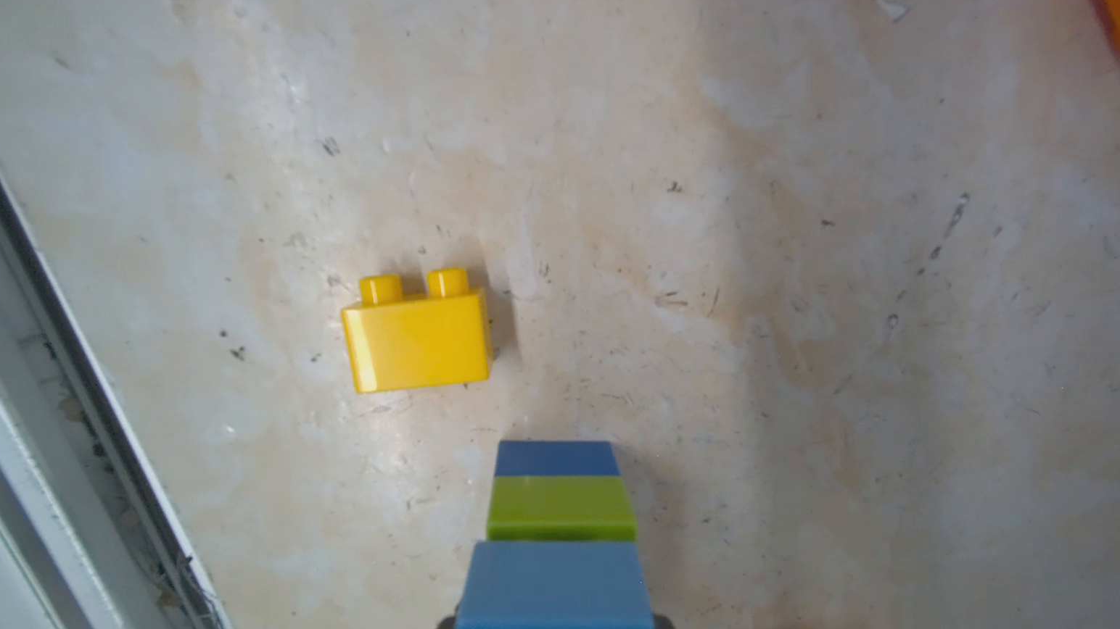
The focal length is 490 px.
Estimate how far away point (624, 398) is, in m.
0.132
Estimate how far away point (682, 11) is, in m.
0.110
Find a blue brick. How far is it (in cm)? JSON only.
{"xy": [522, 457], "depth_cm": 12.4}
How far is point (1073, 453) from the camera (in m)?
0.141
